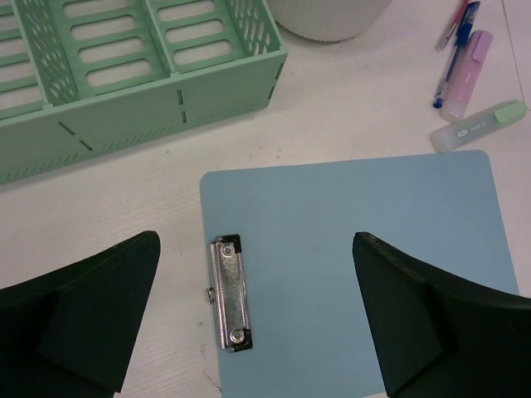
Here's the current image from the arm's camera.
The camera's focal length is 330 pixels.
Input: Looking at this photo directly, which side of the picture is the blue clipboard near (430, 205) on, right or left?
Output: Right
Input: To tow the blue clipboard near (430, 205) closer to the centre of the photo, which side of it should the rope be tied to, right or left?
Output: Left
